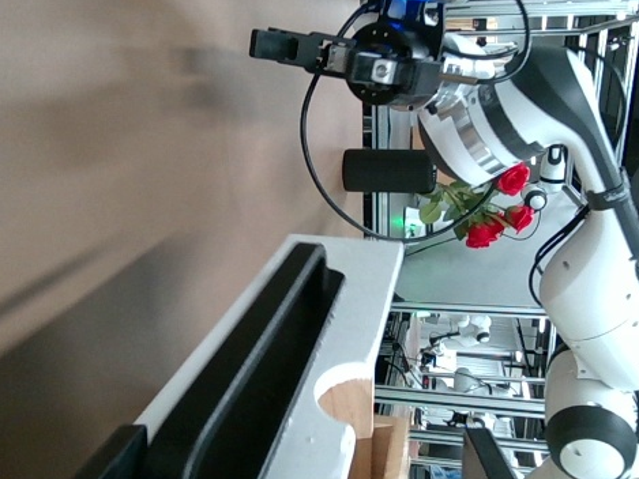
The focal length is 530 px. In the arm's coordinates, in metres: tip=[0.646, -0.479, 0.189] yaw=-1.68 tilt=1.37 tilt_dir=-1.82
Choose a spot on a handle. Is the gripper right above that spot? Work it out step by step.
Handle: at (248, 410)
Spot straight below the gripper: (258, 431)
Gap right in the image ~ 0.006 m
Gap up in the image ~ 0.004 m
Image right, in the arm's axes = (cos(yaw), sin(yaw)) = (cos(-1.68), sin(-1.68)) = (-0.109, -0.994)
Image up, in the arm's axes = (-sin(yaw), cos(yaw)) = (0.994, -0.109)
Move = gap right * image right + gap up * image up = 0.006 * (-0.109, -0.994) + 0.004 * (0.994, -0.109) = (0.003, -0.006) m
Goal = tip + move = (0.646, -0.479) + (0.003, -0.006) = (0.649, -0.485) m
Length of the move = sqrt(0.003**2 + (-0.006)**2) = 0.007 m
Lined up (within 0.02 m)? 0.007 < 0.02, so yes
